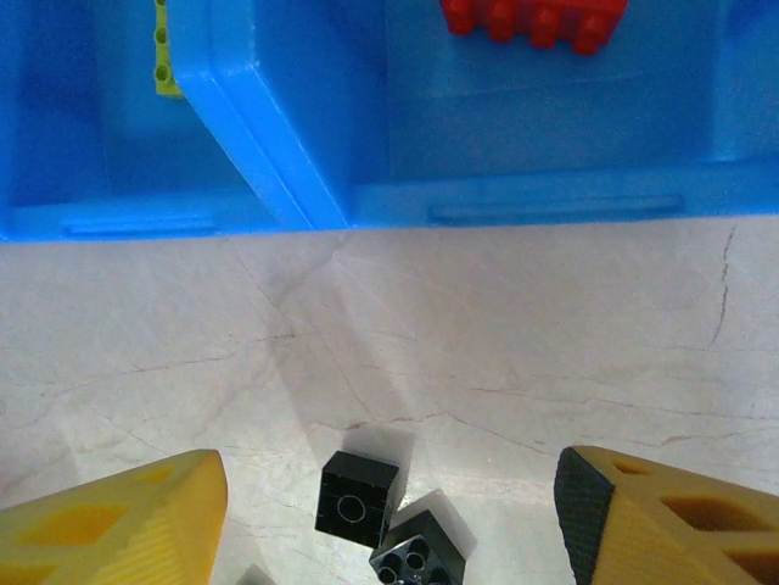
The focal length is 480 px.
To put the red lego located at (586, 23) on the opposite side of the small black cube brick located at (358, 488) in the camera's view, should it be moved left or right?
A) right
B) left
B
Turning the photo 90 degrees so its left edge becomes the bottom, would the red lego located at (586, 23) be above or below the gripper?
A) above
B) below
A
